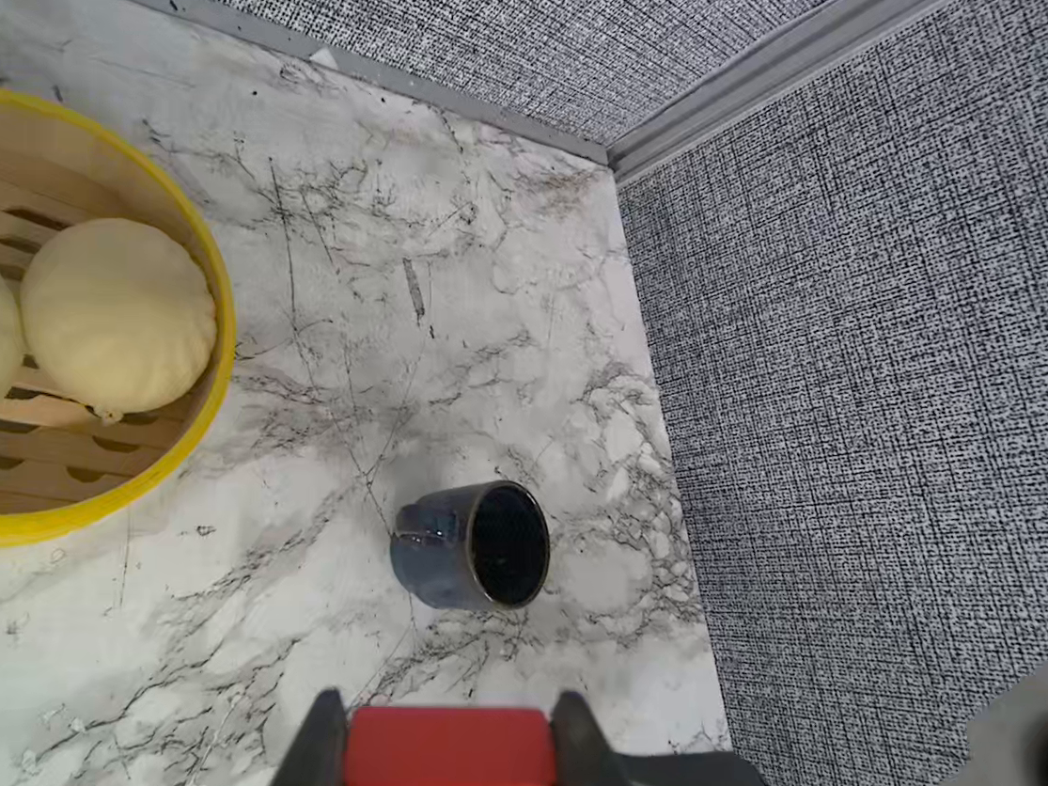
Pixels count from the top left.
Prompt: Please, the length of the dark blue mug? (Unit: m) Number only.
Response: 0.091

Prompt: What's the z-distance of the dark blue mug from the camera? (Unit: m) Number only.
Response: 0.323

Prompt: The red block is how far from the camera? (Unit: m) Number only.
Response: 0.079

